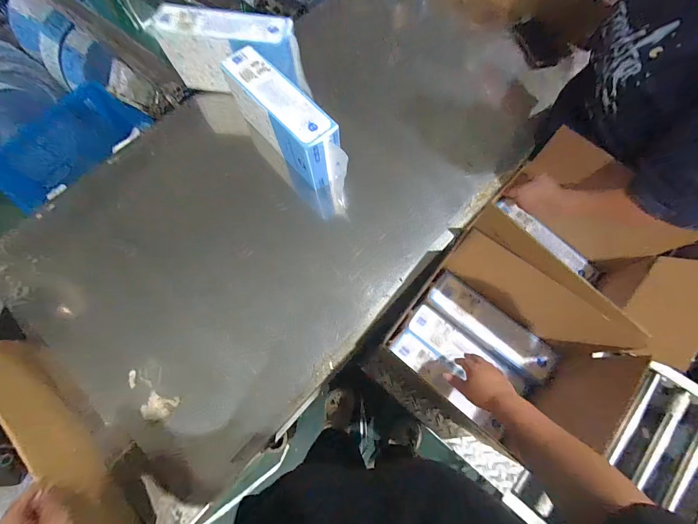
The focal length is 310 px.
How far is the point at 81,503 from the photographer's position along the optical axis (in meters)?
0.477

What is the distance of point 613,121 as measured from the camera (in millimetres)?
548

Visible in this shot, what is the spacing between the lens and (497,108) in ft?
2.599

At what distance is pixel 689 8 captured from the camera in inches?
16.98

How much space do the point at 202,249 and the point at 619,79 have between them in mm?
846

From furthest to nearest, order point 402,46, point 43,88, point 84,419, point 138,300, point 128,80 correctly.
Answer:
1. point 43,88
2. point 128,80
3. point 402,46
4. point 138,300
5. point 84,419

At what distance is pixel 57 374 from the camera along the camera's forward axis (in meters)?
0.630

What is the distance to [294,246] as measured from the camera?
2.347 feet

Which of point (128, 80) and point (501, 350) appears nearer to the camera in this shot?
point (501, 350)

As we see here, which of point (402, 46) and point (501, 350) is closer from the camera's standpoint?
point (501, 350)

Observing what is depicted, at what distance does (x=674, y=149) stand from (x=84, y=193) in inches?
47.38

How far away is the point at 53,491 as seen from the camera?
1.530 ft

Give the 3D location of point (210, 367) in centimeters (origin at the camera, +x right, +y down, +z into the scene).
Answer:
(-28.4, 21.8, 63.7)

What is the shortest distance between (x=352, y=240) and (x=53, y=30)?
6.200 feet

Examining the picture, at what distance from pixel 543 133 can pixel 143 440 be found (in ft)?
3.588

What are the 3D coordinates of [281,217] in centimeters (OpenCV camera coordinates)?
(-16.0, -10.6, 73.8)

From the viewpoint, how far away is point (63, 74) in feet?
4.835

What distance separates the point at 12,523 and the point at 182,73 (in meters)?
0.916

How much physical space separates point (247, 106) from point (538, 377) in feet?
3.010

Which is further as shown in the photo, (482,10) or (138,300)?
(482,10)

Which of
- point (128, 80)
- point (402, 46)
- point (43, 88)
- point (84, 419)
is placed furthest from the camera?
point (43, 88)

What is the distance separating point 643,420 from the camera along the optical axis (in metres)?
0.868

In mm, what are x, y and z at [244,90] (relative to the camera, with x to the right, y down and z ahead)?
(-222, -365, 658)
